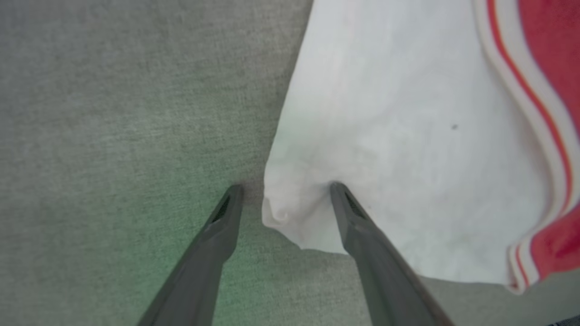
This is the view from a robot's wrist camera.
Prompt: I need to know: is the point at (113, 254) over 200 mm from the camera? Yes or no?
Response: No.

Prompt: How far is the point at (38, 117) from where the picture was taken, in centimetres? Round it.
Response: 8 cm.

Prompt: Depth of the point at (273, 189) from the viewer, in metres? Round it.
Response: 0.09 m.

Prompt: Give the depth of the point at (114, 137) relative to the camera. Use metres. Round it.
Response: 0.09 m.

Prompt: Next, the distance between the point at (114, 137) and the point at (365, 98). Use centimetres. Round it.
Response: 10 cm.

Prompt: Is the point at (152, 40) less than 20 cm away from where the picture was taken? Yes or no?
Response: Yes.

